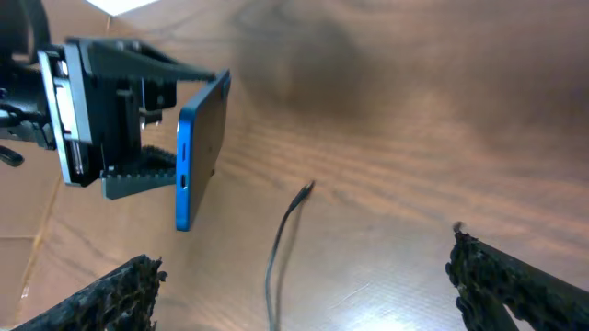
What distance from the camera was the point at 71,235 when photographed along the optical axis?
634 millimetres

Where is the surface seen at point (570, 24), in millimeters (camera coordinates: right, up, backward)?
(218, 109, -232)

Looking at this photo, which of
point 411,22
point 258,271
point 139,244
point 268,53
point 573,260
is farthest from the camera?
point 139,244

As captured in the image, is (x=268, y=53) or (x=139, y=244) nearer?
(x=268, y=53)

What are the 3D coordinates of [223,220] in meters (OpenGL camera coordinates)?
(-0.090, -0.074, -0.394)

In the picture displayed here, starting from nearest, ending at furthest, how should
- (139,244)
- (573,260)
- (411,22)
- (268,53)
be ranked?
(573,260), (411,22), (268,53), (139,244)

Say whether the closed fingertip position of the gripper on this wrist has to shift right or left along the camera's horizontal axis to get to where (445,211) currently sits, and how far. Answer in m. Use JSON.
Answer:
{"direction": "right", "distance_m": 0.131}

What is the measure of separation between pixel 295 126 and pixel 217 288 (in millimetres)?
224

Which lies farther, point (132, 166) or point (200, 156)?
point (132, 166)

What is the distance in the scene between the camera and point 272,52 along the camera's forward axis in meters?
0.409

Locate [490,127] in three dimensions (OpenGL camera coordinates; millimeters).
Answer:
(166, 31, -247)

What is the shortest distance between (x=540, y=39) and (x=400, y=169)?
0.495 ft

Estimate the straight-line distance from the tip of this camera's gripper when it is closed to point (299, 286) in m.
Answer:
0.236

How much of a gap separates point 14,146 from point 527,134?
0.934 meters

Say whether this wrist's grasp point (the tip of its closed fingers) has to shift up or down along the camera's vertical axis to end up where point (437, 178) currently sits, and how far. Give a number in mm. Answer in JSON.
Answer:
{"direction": "up", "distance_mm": 22}

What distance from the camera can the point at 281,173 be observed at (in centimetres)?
35.7

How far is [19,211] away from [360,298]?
32.54 inches

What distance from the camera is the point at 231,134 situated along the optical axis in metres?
0.420

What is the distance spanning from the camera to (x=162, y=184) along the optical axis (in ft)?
0.751

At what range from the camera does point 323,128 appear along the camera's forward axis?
1.108 feet

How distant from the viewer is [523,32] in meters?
0.249

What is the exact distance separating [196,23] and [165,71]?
39.7 cm

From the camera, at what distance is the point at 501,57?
0.832ft

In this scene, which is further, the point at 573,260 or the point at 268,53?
the point at 268,53

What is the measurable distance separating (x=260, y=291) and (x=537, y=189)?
27.8 centimetres

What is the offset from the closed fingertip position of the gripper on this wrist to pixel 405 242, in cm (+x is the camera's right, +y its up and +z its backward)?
(10.1, -3.5, -16.9)

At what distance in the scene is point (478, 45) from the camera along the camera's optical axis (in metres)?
0.266
